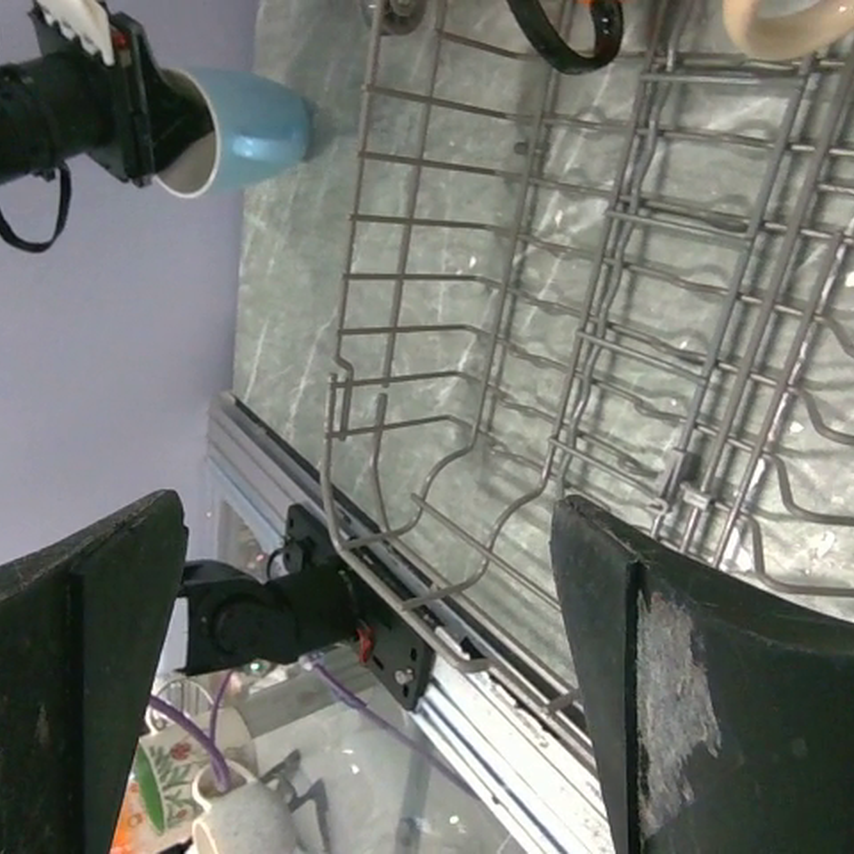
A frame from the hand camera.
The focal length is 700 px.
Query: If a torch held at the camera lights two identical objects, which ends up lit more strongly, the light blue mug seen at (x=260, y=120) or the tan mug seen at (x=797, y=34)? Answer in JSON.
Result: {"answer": "the tan mug"}
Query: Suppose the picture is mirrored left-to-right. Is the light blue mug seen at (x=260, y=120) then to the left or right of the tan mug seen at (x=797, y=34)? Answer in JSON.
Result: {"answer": "right"}
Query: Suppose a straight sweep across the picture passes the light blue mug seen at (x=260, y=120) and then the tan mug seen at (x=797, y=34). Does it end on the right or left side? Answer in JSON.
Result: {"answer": "right"}
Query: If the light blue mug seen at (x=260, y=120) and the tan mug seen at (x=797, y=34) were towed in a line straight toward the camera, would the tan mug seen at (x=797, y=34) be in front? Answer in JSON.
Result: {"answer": "yes"}
